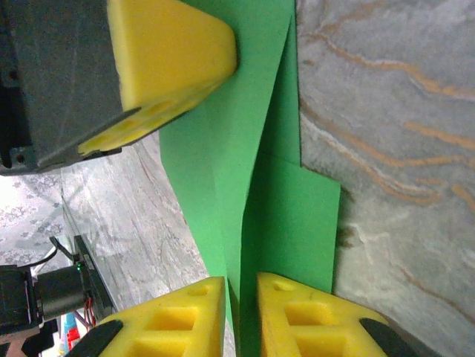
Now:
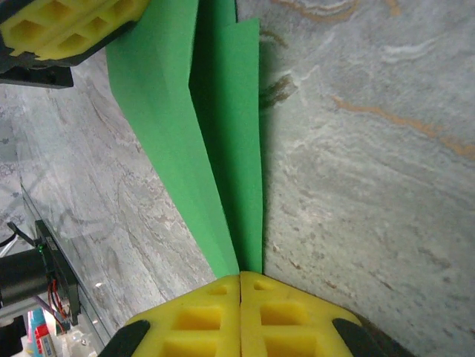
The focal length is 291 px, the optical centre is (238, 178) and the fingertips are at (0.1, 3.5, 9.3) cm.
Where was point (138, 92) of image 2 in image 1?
[188, 177]
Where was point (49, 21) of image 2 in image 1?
[117, 131]
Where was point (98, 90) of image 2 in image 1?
[147, 151]
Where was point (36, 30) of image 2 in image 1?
[105, 137]
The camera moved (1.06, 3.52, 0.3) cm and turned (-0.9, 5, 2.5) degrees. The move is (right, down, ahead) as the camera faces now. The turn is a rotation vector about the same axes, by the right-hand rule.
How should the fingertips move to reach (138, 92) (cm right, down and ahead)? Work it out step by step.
In image 1: (188, 177)
Lens distortion: small
With the camera's turn undone = (188, 177) rotated by (0.9, -5, -2.5) degrees = (161, 175)
Shift in y = 175 − 92 = 83 px
Pixels from centre = 175 − 178 = -3 px
Depth = (focal length × move down − pixels from centre × move ahead) ÷ shift = (291 × 3.52 − (-3) × 0.3) ÷ 83 = (1024.32 − (-0.9)) ÷ 83 = 1025.22 ÷ 83 = 12.4 cm
Right of the camera = (x − centre x) × depth ÷ focal length = (138 − 238) × 12.4 ÷ 291 = -4.3 cm
Down from the camera = (y − centre y) × depth ÷ focal length = (92 − 178) × 12.4 ÷ 291 = -3.7 cm
Offset = (right, down, depth) − fingertips = (-4.3, -3.7, 12.4) − (0.1, 3.5, 9.3) = (-4.4, -7.2, 3.1) cm
Between the fingers? no
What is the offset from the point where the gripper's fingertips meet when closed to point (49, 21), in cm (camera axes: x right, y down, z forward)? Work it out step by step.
In image 1: (117, 131)
Lens distortion: small
With the camera's turn undone = (117, 131) rotated by (0.9, -5, -2.5) degrees = (83, 130)
Shift in y = 130 − 21 = 109 px
Pixels from centre = 130 − 178 = -48 px
Depth = (focal length × move down − pixels from centre × move ahead) ÷ shift = (291 × 3.52 − (-48) × 0.3) ÷ 109 = (1024.32 − (-14.4)) ÷ 109 = 1038.72 ÷ 109 = 9.5 cm
Right of the camera = (x − centre x) × depth ÷ focal length = (49 − 238) × 9.5 ÷ 291 = -6.2 cm
Down from the camera = (y − centre y) × depth ÷ focal length = (21 − 178) × 9.5 ÷ 291 = -5.1 cm
Offset = (right, down, depth) − fingertips = (-6.2, -5.1, 9.5) − (0.1, 3.5, 9.3) = (-6.3, -8.6, 0.2) cm
Between the fingers? no
